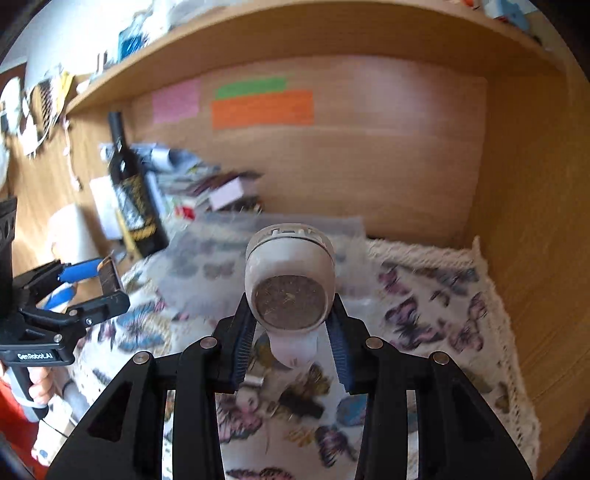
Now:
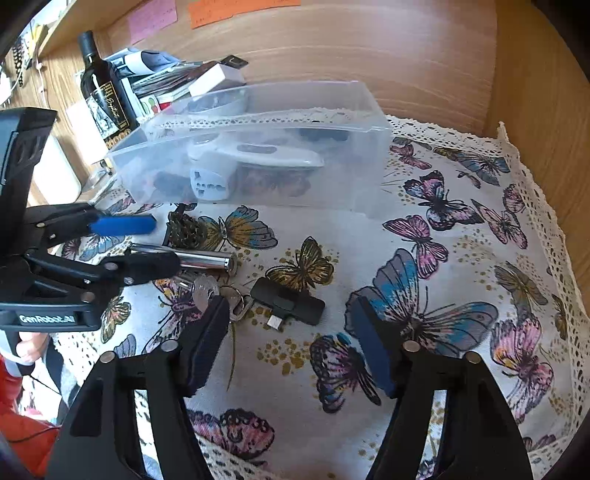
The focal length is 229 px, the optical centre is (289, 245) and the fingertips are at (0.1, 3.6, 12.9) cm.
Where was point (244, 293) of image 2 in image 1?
[273, 400]
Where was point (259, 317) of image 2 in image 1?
[283, 414]
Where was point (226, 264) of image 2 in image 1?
[261, 383]
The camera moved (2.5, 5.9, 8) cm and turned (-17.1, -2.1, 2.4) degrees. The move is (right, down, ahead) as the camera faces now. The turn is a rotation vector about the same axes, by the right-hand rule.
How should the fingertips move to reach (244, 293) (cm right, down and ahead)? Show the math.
Match in image 1: (273, 400)
Lens distortion: large, but it has little effect on this depth
Corrected for the turn = (273, 400) rotated by (17.1, 2.1, -2.4) degrees = (287, 315)
Disparity in x = 287 - 244 = 43 px
Pixels from centre = 287 - 289 = -2 px
Depth = (focal length × move right - pixels from centre × move ahead) / disparity = (229 × 2.5 - (-2) × 8) / 43 = (572.5 - (-16)) / 43 = 588.5 / 43 = 13.7 cm
Right of the camera ≈ -2.8 cm
Down from the camera ≈ 3.0 cm
From the fingertips = (right, down, depth) - fingertips = (-2.8, 3.0, 13.7) - (0.1, 3.6, 12.9) = (-2.9, -0.6, 0.8) cm
Would the fingertips close on that exact spot? maybe
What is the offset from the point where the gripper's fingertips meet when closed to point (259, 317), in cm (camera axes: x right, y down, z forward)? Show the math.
Match in image 1: (283, 414)
Lens distortion: too large to triangulate
Depth by eye ≈ 12.8 cm
Right of the camera ≈ -1.7 cm
Down from the camera ≈ 4.2 cm
From the fingertips = (right, down, depth) - fingertips = (-1.7, 4.2, 12.8) - (0.1, 3.6, 12.9) = (-1.8, 0.6, -0.1) cm
Would the fingertips close on that exact spot? yes
